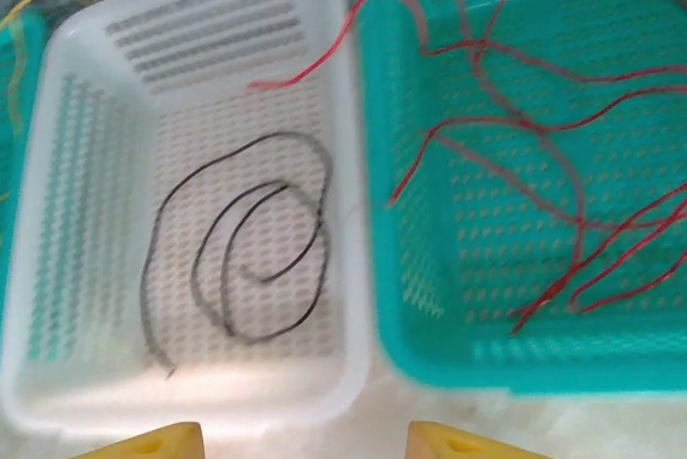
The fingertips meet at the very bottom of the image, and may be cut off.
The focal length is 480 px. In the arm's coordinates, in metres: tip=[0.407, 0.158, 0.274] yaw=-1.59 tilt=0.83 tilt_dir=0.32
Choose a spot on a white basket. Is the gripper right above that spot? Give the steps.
White basket: at (37, 237)
Going straight down, the gripper lands at: (431, 429)
Offset right in the picture ≈ -0.276 m
Offset up in the picture ≈ 0.142 m
Picture right, in the arm's axes = (cos(yaw), sin(yaw)) = (cos(-1.59), sin(-1.59)) = (-0.019, -1.000)
Picture up, in the arm's axes = (-sin(yaw), cos(yaw)) = (1.000, -0.019)
Move = offset right × picture right + offset up × picture up = -0.276 × (-0.019, -1.000) + 0.142 × (1.000, -0.019) = (0.147, 0.273) m
Goal = tip + move = (0.407, 0.158) + (0.147, 0.273) = (0.554, 0.431) m
Length of the move = √(0.147² + 0.273²) = 0.310 m
Lined up (within 0.02 m)? 0.310 ≥ 0.02, so no
